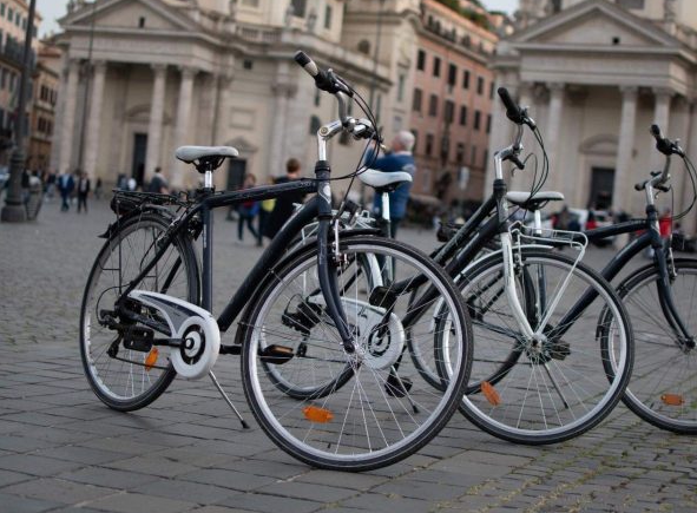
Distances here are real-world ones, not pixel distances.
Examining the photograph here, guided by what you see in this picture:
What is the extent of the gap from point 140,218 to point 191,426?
1198 millimetres

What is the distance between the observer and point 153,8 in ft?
238

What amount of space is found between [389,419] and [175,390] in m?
2.22

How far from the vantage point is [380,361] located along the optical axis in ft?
19.0

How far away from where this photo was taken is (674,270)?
24.5ft

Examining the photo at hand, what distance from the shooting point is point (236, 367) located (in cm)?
912

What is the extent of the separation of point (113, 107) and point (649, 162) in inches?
1254

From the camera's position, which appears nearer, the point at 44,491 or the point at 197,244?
the point at 44,491

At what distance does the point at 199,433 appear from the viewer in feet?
20.7

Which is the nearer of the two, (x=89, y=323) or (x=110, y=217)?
(x=89, y=323)

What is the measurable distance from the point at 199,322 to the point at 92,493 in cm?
140

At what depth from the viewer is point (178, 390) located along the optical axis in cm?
767

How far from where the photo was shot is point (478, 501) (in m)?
5.18

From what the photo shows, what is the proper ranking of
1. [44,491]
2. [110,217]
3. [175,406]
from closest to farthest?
1. [44,491]
2. [175,406]
3. [110,217]

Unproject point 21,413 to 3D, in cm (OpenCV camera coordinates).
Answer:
(-161, 77, 649)

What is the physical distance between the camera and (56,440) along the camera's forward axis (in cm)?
586

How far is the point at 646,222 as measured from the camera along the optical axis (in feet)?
24.4

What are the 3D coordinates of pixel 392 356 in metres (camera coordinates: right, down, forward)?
(0.19, 0.44, 5.80)

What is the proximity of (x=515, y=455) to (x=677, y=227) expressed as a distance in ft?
165

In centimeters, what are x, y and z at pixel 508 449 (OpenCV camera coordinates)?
(79, 95, 641)

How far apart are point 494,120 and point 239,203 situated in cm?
6131

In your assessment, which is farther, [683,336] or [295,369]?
[683,336]

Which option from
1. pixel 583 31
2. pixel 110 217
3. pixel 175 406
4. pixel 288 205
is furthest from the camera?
pixel 583 31
